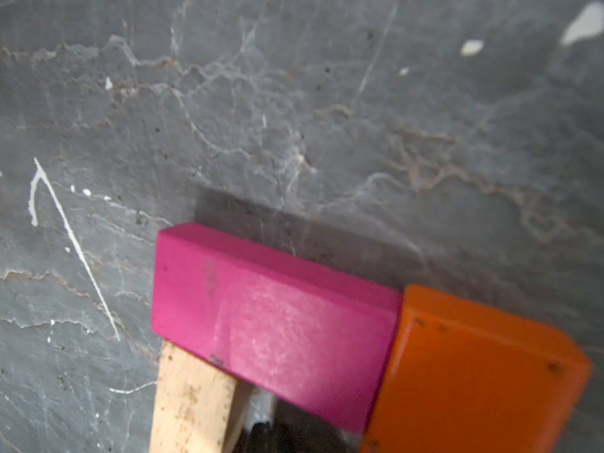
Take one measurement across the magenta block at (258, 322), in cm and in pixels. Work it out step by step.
True size: about 5.9 cm
Edge pixels: (153, 286), (385, 365)
Size in the image = sqrt((385 - 153)^2 + (365 - 286)^2) = 245 px
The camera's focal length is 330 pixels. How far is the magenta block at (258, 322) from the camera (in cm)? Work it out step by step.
Depth = focal length * true size / size in the image = 330 * 5.9 / 245 = 7.9 cm
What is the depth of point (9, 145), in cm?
12.5
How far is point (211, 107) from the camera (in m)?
0.086
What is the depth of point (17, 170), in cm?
12.6
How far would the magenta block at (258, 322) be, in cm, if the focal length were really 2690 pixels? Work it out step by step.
Depth = focal length * true size / size in the image = 2690 * 5.9 / 245 = 64.8 cm
